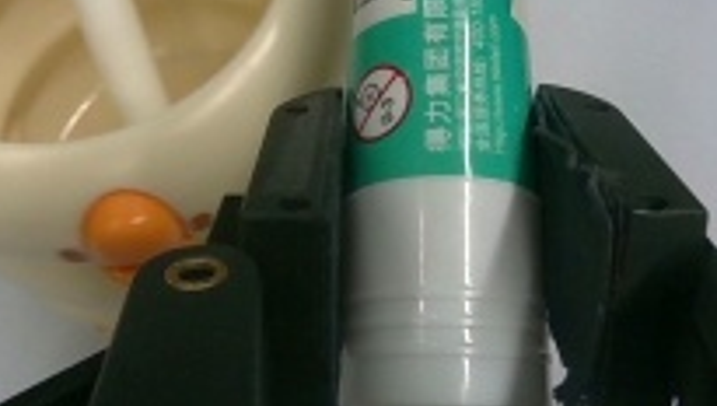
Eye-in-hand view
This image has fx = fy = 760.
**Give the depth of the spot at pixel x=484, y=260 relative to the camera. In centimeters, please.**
approx. 8.9 centimeters

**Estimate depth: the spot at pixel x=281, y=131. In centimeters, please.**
approx. 9.4 centimeters

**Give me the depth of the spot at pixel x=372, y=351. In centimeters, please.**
approx. 8.9 centimeters

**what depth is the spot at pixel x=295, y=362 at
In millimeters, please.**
approx. 79 millimeters

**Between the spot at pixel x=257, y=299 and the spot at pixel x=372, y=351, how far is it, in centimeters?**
approx. 2.3 centimeters

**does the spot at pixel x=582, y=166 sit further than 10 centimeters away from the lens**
no

